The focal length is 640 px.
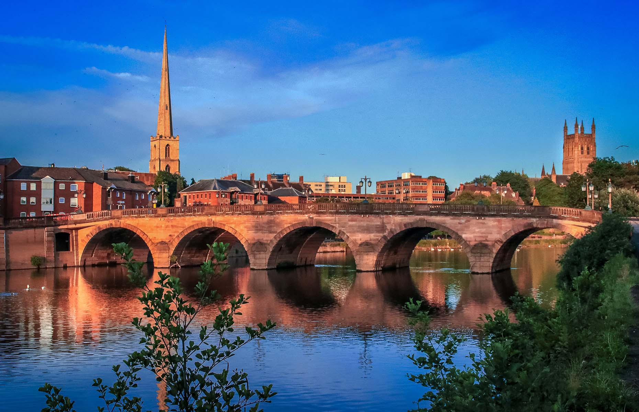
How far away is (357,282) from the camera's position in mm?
47875

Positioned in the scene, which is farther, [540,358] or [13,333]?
[13,333]

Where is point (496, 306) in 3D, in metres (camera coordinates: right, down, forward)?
(9.71, 5.52, 35.19)

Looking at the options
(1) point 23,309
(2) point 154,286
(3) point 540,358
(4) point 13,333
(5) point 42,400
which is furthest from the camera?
(2) point 154,286

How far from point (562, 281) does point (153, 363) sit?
25515 mm

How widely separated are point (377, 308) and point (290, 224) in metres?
20.1

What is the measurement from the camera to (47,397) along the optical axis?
920 cm

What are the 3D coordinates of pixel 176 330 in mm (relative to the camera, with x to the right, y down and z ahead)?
(-2189, 1900, 9797)

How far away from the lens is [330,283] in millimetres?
48812

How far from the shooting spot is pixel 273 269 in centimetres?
5706

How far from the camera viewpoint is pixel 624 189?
66125 mm

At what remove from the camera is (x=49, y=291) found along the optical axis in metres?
44.0

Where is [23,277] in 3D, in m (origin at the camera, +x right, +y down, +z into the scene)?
(-24.41, 5.91, 52.88)

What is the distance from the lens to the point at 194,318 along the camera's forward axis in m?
31.0

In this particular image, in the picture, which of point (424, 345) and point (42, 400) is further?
point (42, 400)

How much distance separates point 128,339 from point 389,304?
15659 millimetres

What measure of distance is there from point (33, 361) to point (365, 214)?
3257 centimetres

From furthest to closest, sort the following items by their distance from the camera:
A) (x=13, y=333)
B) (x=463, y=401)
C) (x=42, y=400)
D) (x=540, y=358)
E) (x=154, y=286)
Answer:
(x=154, y=286)
(x=13, y=333)
(x=42, y=400)
(x=540, y=358)
(x=463, y=401)

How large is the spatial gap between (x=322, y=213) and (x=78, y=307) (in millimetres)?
22282

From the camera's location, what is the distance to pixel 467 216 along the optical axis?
48.5 m

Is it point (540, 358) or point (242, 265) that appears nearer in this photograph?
point (540, 358)

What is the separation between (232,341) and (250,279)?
25.2 metres

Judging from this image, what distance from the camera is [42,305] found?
37.2m
